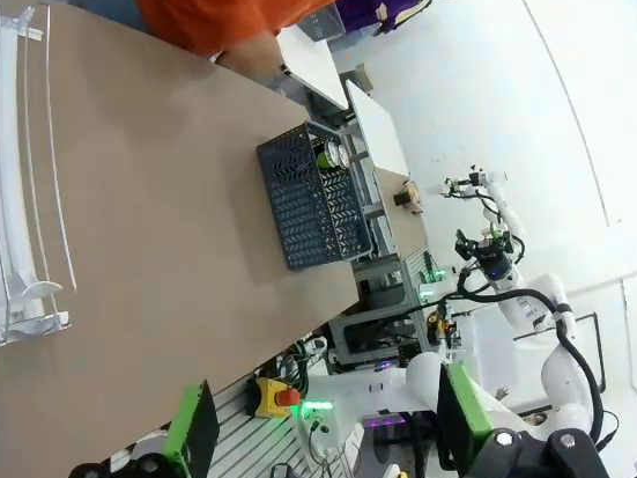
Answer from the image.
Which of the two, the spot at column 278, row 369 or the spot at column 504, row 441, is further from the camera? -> The spot at column 278, row 369
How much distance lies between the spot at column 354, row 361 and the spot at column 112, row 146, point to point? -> 109.0 inches
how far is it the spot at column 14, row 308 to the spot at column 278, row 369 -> 27.2 inches
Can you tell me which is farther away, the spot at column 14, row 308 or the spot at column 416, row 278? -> The spot at column 416, row 278
